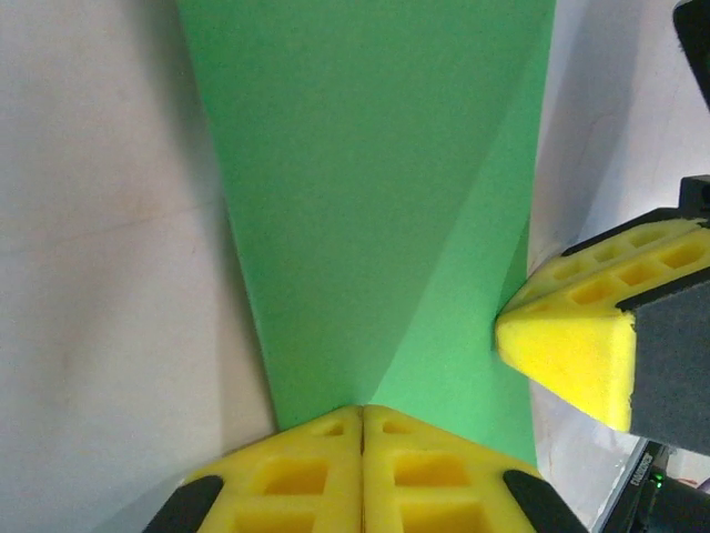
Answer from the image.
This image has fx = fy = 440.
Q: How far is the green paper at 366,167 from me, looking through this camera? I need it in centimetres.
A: Looks like 8.3 centimetres.
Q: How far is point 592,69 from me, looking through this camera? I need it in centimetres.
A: Looks like 15.3 centimetres.
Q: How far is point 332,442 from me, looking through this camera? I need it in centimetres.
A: Looks like 7.4 centimetres.
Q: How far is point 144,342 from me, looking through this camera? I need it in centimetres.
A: Looks like 6.1 centimetres.
